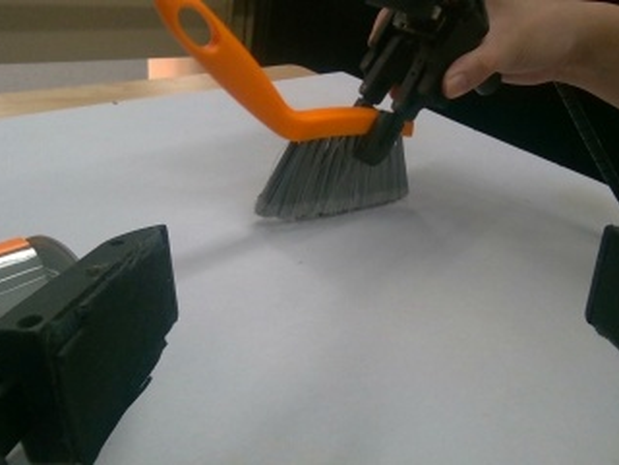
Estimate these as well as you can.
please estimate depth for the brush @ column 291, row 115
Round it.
0.27 meters.

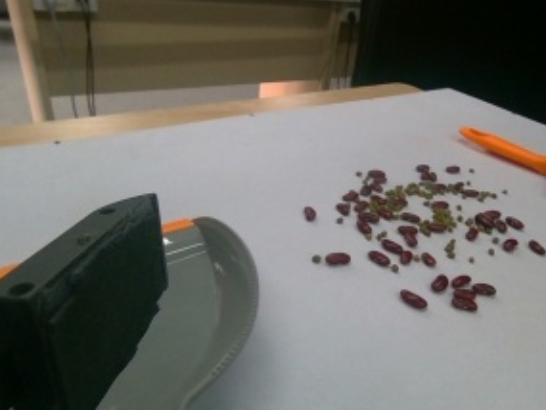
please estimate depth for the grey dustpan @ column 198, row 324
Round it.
0.22 meters.

